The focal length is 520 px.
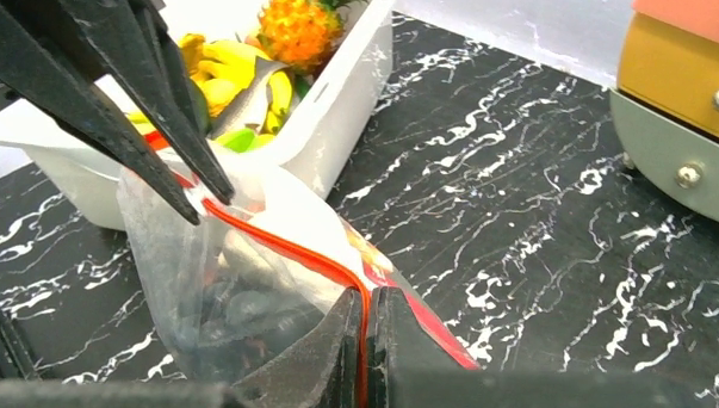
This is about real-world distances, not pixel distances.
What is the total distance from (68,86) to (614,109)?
48.4cm

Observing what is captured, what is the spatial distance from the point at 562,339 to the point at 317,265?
1.045ft

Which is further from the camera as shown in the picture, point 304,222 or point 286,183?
point 286,183

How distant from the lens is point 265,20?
2.207ft

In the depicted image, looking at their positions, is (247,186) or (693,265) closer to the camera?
(247,186)

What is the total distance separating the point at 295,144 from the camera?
41.4cm

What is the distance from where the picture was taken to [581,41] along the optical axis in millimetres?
699

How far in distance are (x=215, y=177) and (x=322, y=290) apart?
0.06 meters

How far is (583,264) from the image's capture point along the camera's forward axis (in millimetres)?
465

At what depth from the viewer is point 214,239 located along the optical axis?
0.21 m

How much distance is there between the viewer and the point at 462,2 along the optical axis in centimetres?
83.1

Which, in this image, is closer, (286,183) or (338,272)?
(338,272)

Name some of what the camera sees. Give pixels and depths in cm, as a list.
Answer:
- bag (214, 291): 21.9 cm

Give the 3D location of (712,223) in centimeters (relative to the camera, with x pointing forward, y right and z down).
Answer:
(48.0, 34.7, 1.9)

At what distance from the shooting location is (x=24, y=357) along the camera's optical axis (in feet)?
1.57

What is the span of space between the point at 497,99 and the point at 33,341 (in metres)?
0.58

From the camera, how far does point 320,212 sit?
0.19m

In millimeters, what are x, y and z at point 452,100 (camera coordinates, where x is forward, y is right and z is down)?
(690, 124, -137)
